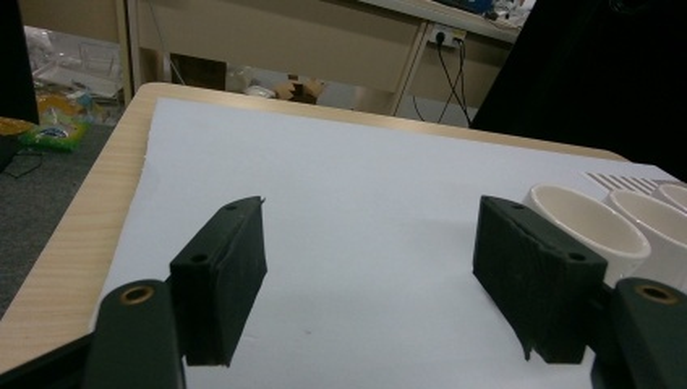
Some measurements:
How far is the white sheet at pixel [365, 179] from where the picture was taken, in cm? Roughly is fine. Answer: I'd estimate 31 cm.
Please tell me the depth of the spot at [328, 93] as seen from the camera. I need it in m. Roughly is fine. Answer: The spot at [328, 93] sits about 2.26 m away.
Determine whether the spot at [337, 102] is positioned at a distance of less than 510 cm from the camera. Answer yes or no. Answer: Yes.
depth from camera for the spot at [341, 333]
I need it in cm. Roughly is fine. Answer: Looks like 18 cm.
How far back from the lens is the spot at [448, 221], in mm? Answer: The depth is 286 mm.
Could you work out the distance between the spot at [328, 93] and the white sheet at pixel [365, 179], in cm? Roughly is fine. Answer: Around 206 cm, point to point.
